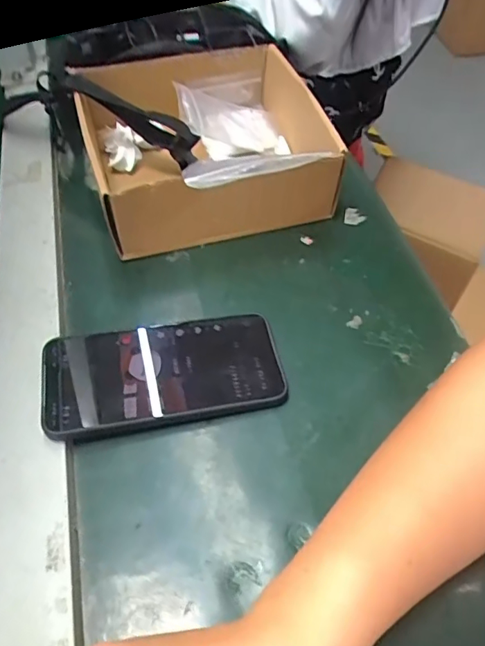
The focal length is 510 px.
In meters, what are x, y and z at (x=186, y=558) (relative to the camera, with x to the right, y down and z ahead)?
(-0.032, 0.137, 0.295)

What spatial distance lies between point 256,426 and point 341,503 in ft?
0.276

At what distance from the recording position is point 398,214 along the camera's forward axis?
1.092m

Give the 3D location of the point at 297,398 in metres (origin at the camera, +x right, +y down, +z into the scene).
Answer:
(0.039, 0.054, 0.362)

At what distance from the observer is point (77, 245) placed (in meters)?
0.439

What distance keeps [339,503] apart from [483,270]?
2.950ft

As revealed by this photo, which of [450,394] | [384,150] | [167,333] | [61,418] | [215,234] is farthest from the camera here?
[384,150]

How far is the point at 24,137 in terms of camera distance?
51.3 centimetres

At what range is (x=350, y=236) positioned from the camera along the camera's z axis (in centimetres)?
45.5

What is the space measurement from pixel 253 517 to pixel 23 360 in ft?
0.643

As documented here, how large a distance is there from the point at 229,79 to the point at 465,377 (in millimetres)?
387

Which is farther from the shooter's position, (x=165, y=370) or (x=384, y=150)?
(x=384, y=150)

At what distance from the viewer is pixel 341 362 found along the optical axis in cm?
37.8

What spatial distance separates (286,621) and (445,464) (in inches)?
4.35

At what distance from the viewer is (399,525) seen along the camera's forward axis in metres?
0.250

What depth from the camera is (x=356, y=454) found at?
337 mm

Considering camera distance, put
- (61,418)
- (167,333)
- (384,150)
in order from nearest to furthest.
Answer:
(61,418)
(167,333)
(384,150)

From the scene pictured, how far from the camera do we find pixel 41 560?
28.7 centimetres

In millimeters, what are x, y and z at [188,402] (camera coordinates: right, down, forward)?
(-36, 54, 343)

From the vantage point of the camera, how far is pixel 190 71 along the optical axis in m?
0.504

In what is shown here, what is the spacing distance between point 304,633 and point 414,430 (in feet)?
0.411

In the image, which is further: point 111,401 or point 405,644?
point 111,401

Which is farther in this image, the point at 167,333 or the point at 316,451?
the point at 167,333
